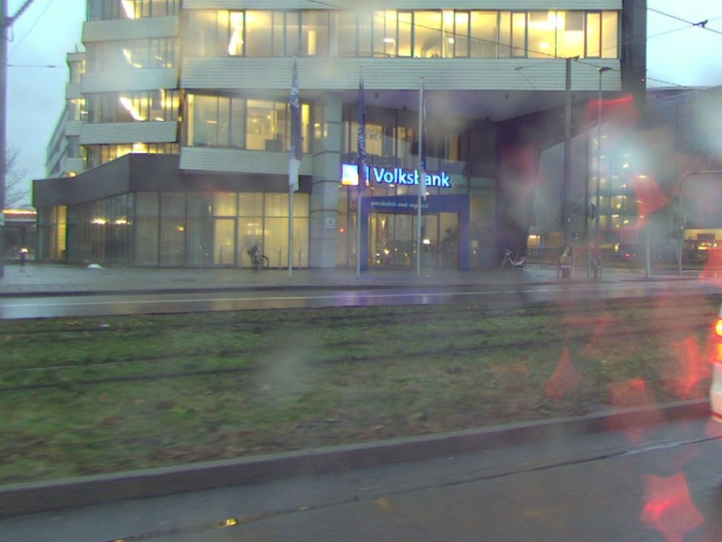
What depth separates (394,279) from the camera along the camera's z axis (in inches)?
903

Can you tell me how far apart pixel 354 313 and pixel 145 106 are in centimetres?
4568

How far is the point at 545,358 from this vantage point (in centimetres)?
819

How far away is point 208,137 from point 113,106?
75.4 ft

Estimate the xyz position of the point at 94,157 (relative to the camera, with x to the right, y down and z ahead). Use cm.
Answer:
(-1978, -828, 5809)

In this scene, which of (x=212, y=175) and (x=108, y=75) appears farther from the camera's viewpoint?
(x=108, y=75)

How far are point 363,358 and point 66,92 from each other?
78970mm

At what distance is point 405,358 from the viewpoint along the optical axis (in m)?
8.36

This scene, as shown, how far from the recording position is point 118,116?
56.1 meters

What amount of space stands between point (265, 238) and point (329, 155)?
19.3 ft

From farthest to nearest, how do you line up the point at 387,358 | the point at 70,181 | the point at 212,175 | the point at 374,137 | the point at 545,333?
the point at 70,181
the point at 374,137
the point at 212,175
the point at 545,333
the point at 387,358

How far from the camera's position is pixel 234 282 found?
2053 cm

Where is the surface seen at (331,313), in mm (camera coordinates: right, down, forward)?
(-543, 767, 14283)

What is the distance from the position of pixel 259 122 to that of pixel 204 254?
7.21 meters

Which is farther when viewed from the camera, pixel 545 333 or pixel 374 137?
pixel 374 137

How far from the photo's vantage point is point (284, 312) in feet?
46.1

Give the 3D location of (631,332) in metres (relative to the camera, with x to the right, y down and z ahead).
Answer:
(4.12, 0.91, 10.83)

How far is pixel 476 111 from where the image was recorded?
1600 inches

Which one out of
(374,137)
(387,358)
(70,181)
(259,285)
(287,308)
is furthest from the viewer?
(70,181)

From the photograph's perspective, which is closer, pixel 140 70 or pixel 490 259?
pixel 490 259

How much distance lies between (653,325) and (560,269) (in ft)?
61.3

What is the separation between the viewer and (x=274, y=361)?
8.48 m

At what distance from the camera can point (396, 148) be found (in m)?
50.4
